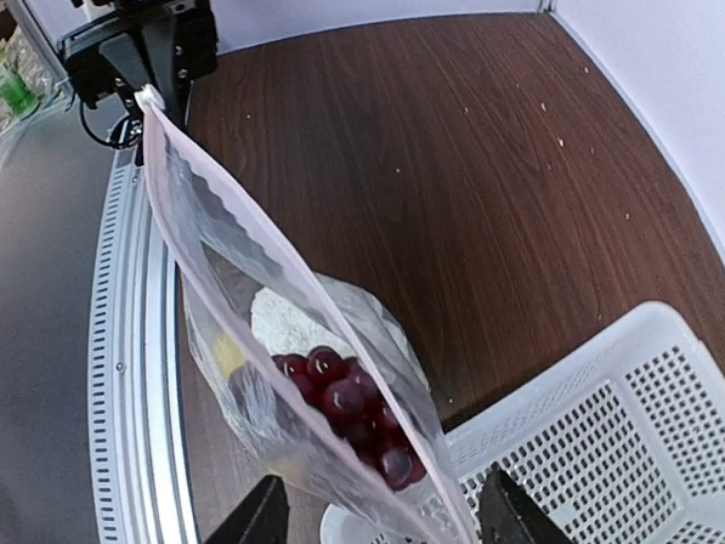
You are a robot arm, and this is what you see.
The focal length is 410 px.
Straight-line distance, the point at <448, 179> to the point at <295, 217>? Measure in centimeters. Digits only.
19.1

Estimate how far the point at <630, 476> lies from the point at <595, 441> in the physical scene. Measure in centimeters. Digits only.
6.0

How far does the point at <295, 217> lie from the point of view of this shot? Measure in centimeters. Digits only.
48.1

Calculate the distance from the point at <114, 51> to the point at <555, 276>. Measure in centimeters. Digits only.
45.0

